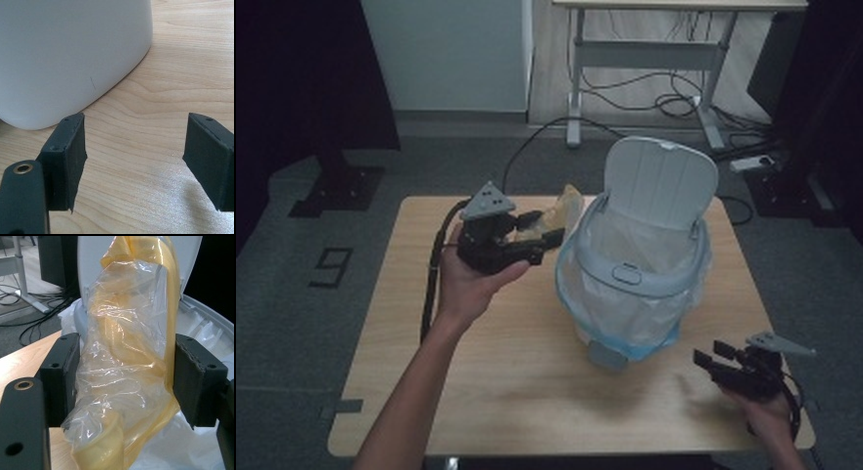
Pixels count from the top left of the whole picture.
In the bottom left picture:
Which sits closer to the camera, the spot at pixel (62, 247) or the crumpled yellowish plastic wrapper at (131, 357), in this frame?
the crumpled yellowish plastic wrapper at (131, 357)
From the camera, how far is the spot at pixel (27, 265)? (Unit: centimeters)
approximately 262.3cm
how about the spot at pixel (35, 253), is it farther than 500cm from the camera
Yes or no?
no
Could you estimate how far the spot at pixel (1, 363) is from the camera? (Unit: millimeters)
approximately 502mm
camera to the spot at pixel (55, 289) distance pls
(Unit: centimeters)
approximately 223.1cm
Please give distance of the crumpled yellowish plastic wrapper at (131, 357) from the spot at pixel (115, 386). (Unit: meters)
approximately 0.015m
